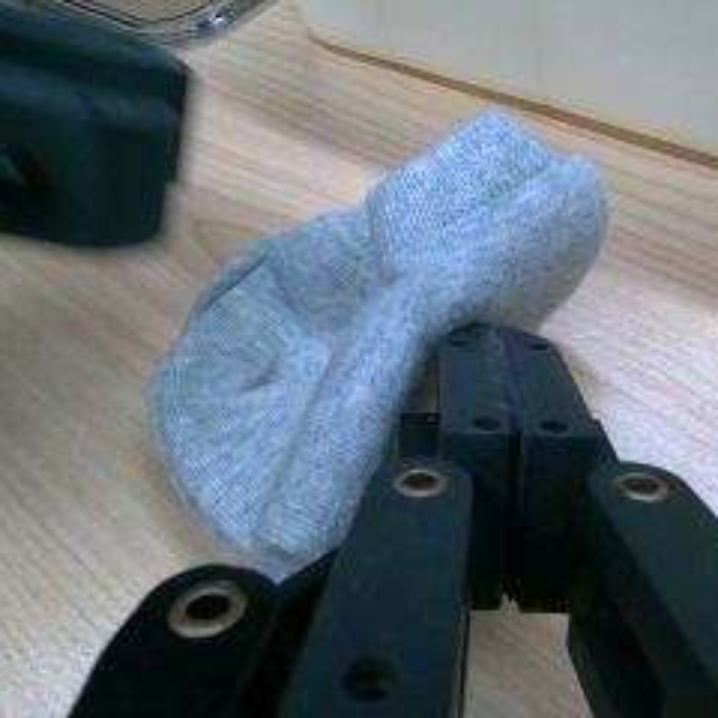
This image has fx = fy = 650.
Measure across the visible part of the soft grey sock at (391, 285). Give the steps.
Physical size ~ 7.8 cm
Edge pixels: (189, 504), (529, 138)
Size in pixels = sqrt((529 - 189)**2 + (504 - 138)**2) = 500 px
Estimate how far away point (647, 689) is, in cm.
6.0
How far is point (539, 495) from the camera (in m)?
0.073
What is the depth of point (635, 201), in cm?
16.2
